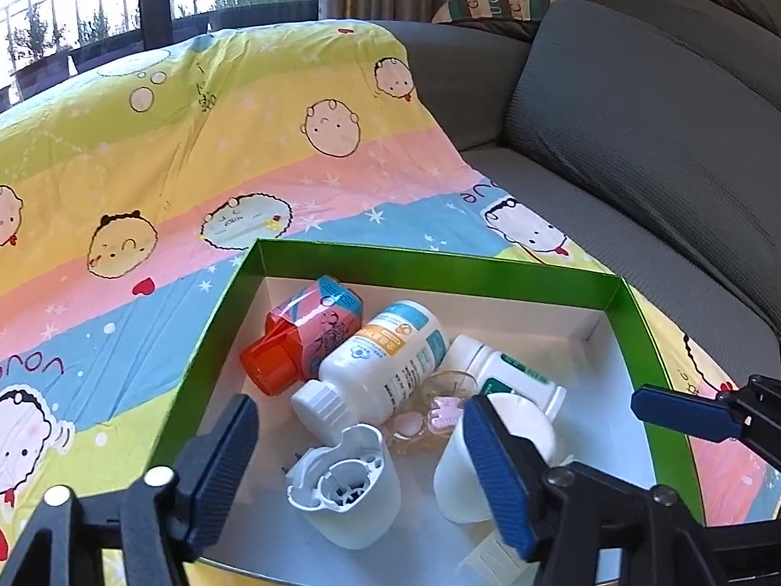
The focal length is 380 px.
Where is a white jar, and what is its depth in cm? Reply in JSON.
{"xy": [375, 370], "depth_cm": 20.5}
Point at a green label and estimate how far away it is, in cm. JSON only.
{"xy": [506, 359], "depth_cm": 22.4}
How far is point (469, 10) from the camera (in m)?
0.68
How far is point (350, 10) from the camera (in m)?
0.79
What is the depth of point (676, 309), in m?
0.35
